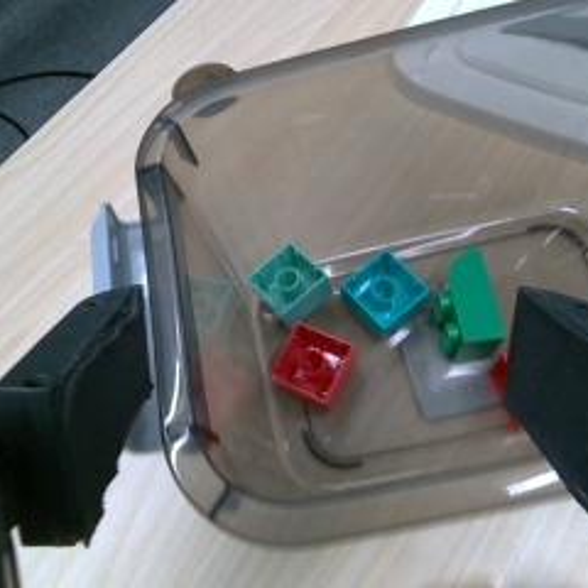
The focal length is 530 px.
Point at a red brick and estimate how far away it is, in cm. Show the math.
Position in the image: (314, 363)
Edge pixels: (298, 394), (329, 333)
Apparent size = √((329 - 298)² + (394 - 333)²) = 68 px
Real size ≈ 3.3 cm
Distance = focal length × real size / apparent size = 530 × 3.3 / 68 = 25.7 cm
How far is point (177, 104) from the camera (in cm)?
20.0
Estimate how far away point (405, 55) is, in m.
0.20
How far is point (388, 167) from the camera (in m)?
0.25
